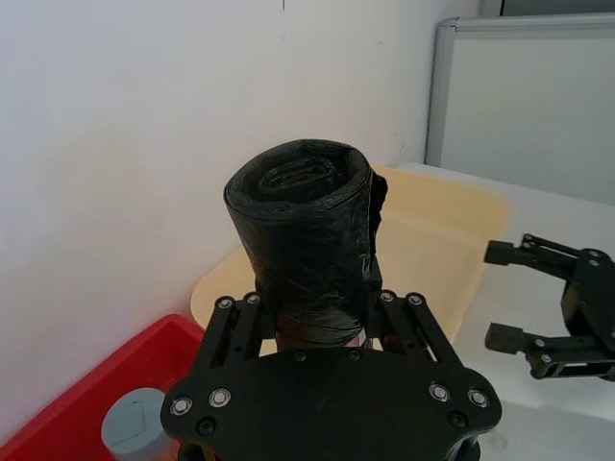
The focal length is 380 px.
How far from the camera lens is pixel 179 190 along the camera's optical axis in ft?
1.196

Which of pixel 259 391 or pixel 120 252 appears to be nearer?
pixel 259 391

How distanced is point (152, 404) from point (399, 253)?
14.97 inches

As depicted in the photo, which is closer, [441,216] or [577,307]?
[577,307]

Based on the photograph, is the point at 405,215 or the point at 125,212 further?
the point at 405,215

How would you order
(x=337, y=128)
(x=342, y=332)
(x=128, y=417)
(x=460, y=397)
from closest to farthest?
(x=460, y=397), (x=342, y=332), (x=128, y=417), (x=337, y=128)

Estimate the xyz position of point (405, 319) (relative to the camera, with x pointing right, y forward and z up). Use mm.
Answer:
(39, 150, -35)

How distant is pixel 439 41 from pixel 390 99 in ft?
0.860

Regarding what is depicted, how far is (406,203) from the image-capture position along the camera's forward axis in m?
0.610

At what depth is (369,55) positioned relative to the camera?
60.4cm

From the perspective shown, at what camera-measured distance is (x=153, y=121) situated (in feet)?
1.062

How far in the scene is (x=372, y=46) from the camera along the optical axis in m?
0.605

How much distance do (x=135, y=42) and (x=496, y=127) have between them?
79.9 cm

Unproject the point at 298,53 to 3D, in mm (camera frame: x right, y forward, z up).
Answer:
(-10, 459, 218)

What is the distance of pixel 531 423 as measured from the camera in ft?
1.171

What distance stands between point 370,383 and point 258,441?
0.123 ft

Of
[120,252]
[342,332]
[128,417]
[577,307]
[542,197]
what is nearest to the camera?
[342,332]

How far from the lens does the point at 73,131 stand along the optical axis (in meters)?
0.272

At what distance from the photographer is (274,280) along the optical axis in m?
0.144

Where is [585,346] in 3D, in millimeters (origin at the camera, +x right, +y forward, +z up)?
(162, 216, -66)

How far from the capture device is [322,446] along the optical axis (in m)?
0.098

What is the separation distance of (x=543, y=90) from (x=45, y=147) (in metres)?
0.873

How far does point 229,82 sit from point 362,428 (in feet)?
1.184
